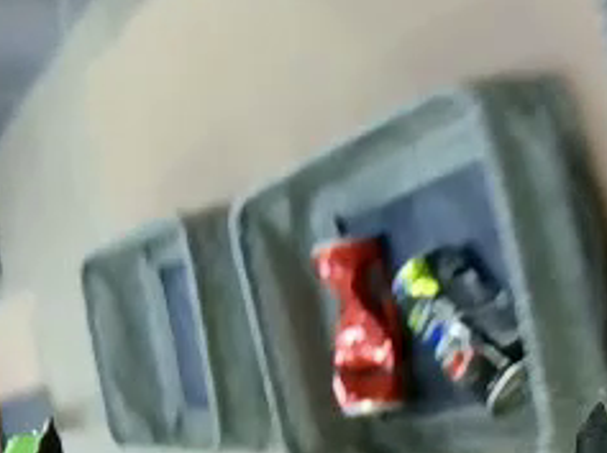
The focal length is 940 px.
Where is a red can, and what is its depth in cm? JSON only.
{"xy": [370, 369], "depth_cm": 65.6}
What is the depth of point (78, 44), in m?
3.76
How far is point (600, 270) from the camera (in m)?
0.49
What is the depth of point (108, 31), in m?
3.46
